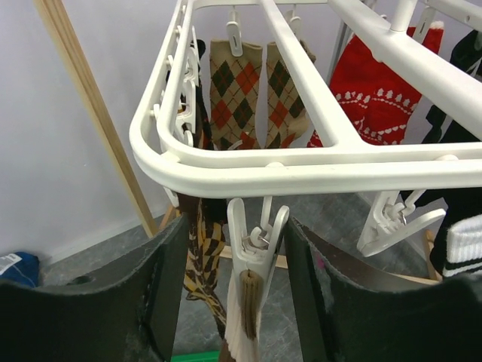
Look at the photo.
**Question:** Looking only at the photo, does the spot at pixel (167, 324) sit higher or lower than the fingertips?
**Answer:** lower

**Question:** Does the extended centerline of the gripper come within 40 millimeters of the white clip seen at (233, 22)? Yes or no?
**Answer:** yes

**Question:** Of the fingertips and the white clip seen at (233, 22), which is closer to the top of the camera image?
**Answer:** the white clip seen at (233, 22)

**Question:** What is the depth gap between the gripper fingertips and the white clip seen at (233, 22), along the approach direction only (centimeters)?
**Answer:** 30.9 centimeters

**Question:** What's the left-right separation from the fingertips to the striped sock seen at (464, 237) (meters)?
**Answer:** right: 0.140 meters

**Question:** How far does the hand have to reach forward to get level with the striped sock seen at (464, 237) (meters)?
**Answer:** 0.008 meters

